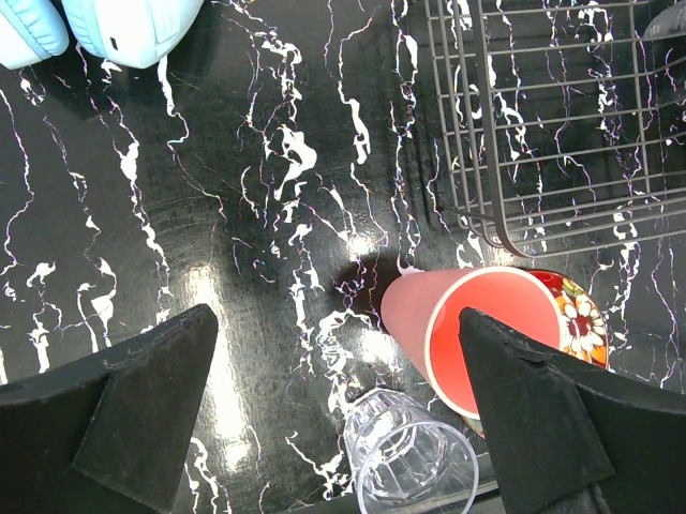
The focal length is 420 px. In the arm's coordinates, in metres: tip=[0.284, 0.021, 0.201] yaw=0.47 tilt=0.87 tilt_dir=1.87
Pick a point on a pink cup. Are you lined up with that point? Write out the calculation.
Pink cup: pixel (422, 304)
Going straight down, the gripper lands at: (293, 280)
Gap right in the picture ~ 0.068 m
Gap up in the picture ~ -0.008 m
Picture right, in the arm's axes = (cos(yaw), sin(yaw)) = (cos(0.47), sin(0.47)) = (0.892, 0.453)
Picture up, in the arm's axes = (-sin(yaw), cos(yaw)) = (-0.453, 0.892)
Move = gap right * picture right + gap up * picture up = 0.068 * (0.892, 0.453) + (-0.008) * (-0.453, 0.892) = (0.064, 0.024) m
New position = tip + move = (0.284, 0.021) + (0.064, 0.024) = (0.348, 0.045) m
Distance to move = sqrt(0.064**2 + 0.024**2) = 0.068 m
Lined up (within 0.02 m)? 0.068 >= 0.02, so no
